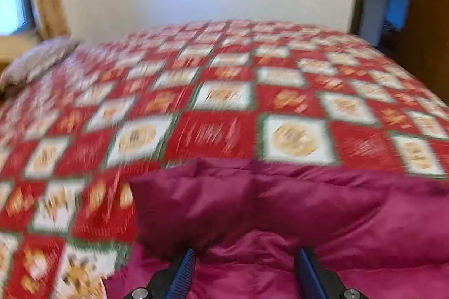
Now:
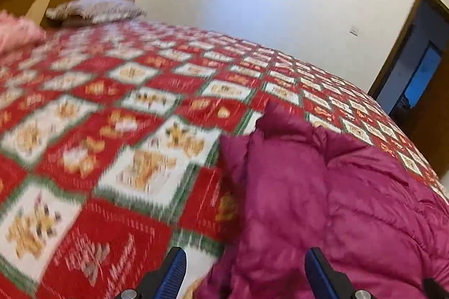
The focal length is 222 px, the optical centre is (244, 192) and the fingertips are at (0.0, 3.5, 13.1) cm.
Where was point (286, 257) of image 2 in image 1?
out of view
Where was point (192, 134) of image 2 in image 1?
[91, 268]
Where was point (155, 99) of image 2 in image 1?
[58, 205]
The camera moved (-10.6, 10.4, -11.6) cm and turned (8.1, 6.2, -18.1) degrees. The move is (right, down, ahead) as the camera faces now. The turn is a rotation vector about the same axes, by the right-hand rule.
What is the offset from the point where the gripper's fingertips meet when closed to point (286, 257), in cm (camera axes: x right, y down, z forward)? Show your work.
Match in image 1: out of view, so can't triangulate
Estimated depth ≈ 12.1 cm
Right of the camera ≈ 2.4 cm
Down from the camera ≈ 3.7 cm
From the fingertips = (right, down, depth) − fingertips = (2.4, 3.7, 12.1) − (0.0, 3.5, 13.1) = (2.4, 0.2, -1.0) cm
Is that point where the fingertips would close? maybe
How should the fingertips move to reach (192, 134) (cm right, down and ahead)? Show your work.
Match in image 1: (91, 268)
Lens distortion: too large to triangulate
Estimated depth ≈ 24.2 cm
Right of the camera ≈ -6.0 cm
Down from the camera ≈ -6.6 cm
From the fingertips = (right, down, depth) − fingertips = (-6.0, -6.6, 24.2) − (0.0, 3.5, 13.1) = (-6.0, -10.1, 11.1) cm
Is that point where the fingertips would close? no
